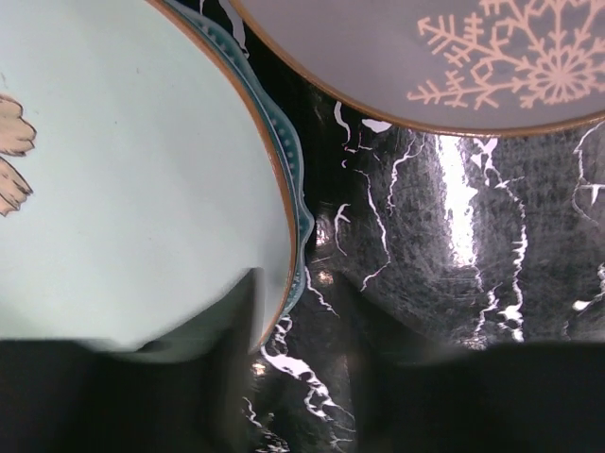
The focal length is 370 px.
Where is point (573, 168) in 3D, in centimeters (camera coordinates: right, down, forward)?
(11.3, -2.6, 15.3)

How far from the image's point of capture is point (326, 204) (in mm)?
178

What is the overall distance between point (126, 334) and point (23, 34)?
0.481ft

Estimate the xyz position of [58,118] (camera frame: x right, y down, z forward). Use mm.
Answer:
(-103, -47, 153)

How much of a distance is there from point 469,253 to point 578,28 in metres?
0.10

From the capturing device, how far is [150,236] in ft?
0.58

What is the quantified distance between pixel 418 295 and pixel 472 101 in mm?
102

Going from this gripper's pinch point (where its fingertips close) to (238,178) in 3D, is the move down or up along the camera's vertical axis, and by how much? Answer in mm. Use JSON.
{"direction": "up", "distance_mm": 40}

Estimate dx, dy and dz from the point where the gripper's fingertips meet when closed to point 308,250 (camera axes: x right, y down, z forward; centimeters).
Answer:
(0.4, -0.9, 4.1)

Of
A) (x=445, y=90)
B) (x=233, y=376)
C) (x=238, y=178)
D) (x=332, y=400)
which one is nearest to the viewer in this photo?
(x=233, y=376)

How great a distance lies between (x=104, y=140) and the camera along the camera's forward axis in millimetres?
157

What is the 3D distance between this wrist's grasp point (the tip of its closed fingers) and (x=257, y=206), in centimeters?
3.4

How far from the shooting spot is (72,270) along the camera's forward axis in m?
0.19

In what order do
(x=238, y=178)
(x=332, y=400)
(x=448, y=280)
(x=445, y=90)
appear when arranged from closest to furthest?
(x=445, y=90)
(x=238, y=178)
(x=448, y=280)
(x=332, y=400)

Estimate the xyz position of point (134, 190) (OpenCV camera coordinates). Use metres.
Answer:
(-0.077, -0.018, 0.167)

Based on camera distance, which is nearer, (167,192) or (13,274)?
(167,192)

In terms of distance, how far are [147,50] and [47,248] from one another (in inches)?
4.67

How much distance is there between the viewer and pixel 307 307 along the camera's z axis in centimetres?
20.4

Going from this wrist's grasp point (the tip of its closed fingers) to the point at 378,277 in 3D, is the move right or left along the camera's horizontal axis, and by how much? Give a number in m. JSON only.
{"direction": "right", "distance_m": 0.040}

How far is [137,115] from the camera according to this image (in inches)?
5.80

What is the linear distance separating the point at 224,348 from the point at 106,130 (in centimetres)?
12.5

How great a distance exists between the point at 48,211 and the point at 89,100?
0.210ft

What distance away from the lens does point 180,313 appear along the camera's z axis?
194mm

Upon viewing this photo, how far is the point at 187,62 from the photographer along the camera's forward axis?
0.416ft

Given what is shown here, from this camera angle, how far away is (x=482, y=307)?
18.7 cm

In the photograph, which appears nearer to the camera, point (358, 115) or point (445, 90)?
point (445, 90)

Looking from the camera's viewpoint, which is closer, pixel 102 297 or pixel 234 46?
pixel 234 46
